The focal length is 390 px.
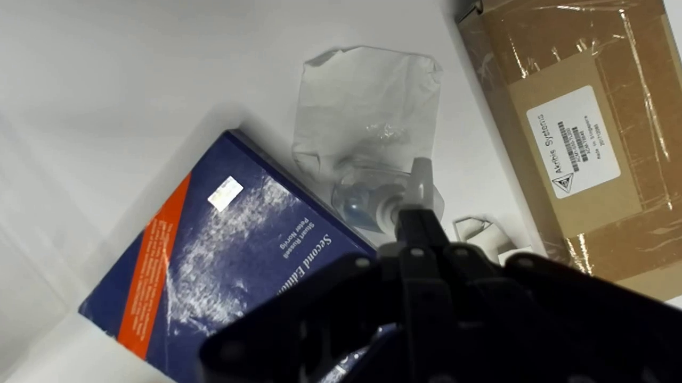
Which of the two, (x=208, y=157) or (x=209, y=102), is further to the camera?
(x=209, y=102)

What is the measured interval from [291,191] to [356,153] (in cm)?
8.0

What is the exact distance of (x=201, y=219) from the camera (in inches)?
11.17

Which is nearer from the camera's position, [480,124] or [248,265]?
[248,265]

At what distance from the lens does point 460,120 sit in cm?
34.5

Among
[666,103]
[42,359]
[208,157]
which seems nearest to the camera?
[208,157]

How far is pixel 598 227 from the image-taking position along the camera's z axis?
1.069 feet

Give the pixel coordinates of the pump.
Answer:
[421, 184]

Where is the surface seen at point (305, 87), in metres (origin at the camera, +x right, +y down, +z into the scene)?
(-0.033, -0.089, 0.327)

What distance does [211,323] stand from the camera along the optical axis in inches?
11.49

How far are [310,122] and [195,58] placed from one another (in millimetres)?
105

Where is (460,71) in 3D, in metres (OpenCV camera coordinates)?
(0.100, -0.106, 0.339)

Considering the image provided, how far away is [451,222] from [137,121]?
28.3 cm

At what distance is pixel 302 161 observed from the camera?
1.091ft

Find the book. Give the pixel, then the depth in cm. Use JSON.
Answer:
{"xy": [223, 255], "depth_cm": 28.7}

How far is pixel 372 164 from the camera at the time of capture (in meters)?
0.342

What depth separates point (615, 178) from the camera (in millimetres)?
316

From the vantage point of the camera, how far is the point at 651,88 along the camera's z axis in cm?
30.1

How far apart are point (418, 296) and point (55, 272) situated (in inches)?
13.83
